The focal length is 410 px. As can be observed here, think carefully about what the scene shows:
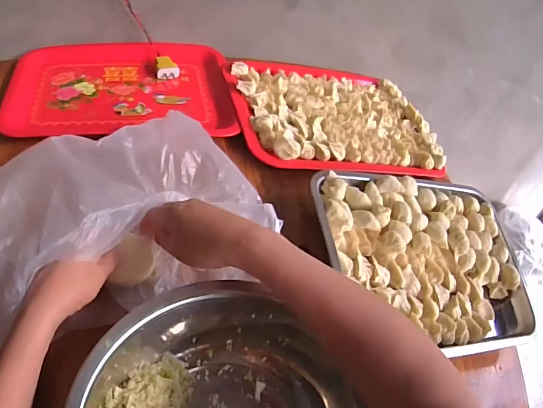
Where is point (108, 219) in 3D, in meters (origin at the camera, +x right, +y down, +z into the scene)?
(-0.146, 0.013, 0.351)

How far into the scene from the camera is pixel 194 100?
25.78 inches

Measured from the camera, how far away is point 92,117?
0.571 metres

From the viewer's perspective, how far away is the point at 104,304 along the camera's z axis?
1.287 feet

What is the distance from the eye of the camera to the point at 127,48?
2.265ft

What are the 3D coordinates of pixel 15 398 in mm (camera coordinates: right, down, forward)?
(-193, 154, 250)

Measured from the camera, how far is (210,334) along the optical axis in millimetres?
390

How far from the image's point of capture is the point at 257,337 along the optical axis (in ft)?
1.329

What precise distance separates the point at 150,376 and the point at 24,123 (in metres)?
0.424

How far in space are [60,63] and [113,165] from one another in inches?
14.61

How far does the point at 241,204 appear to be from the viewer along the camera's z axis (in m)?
0.473

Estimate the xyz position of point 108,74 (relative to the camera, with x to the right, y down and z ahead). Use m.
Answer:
(-0.268, -0.234, 0.656)

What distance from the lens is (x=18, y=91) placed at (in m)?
0.561

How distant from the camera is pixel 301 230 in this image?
549 millimetres
